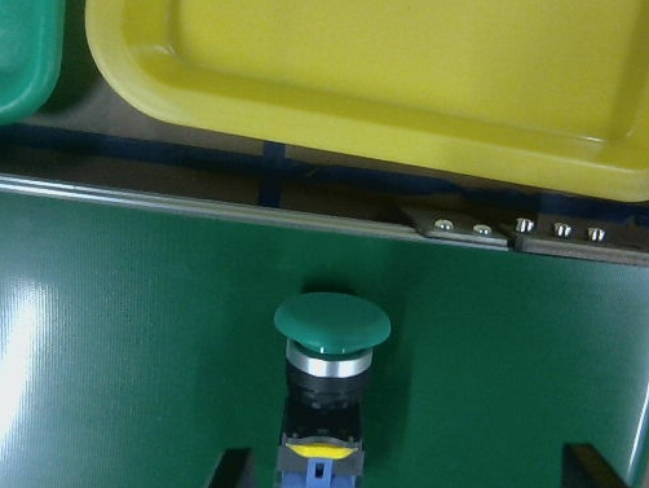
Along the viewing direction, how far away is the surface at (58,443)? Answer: 23.1 centimetres
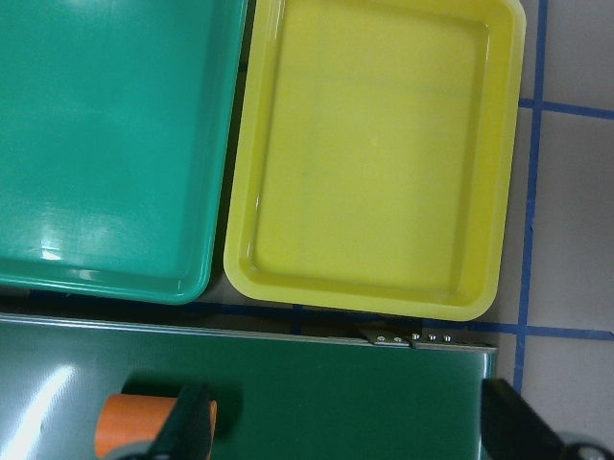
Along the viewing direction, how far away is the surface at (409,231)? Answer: 45.1 centimetres
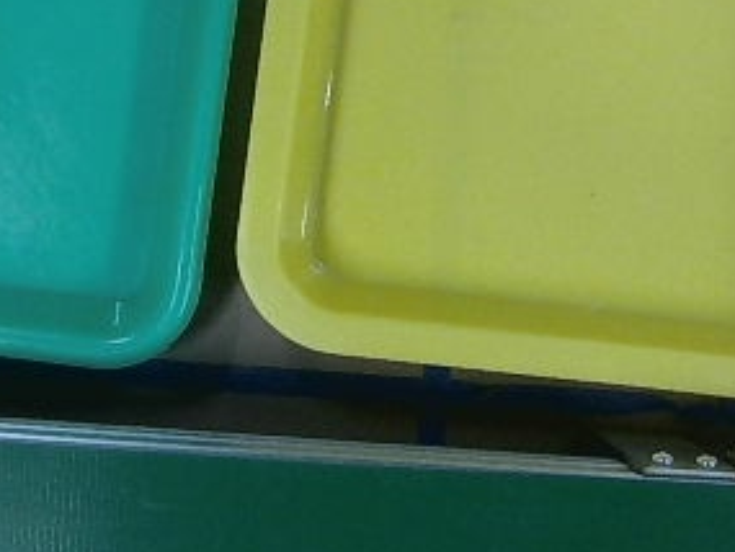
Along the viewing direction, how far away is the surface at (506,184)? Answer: 43.6 centimetres
